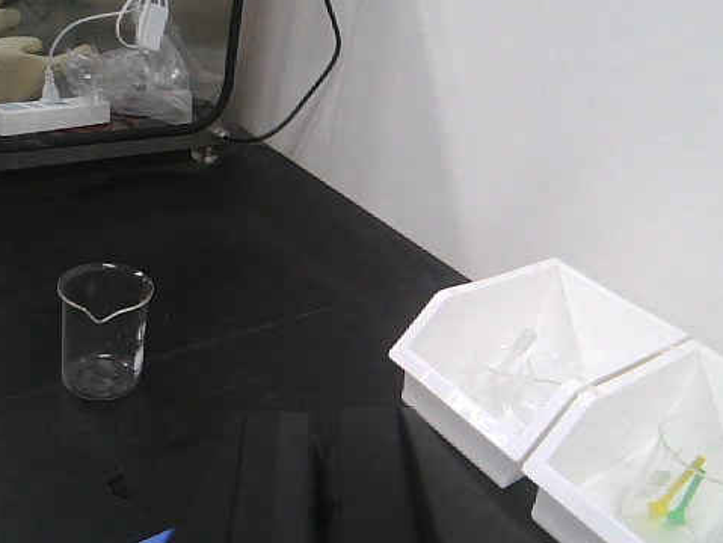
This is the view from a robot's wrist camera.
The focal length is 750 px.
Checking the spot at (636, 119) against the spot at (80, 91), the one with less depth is the spot at (636, 119).
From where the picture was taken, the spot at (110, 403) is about 63.5cm away.
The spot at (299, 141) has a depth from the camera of 118.8cm.
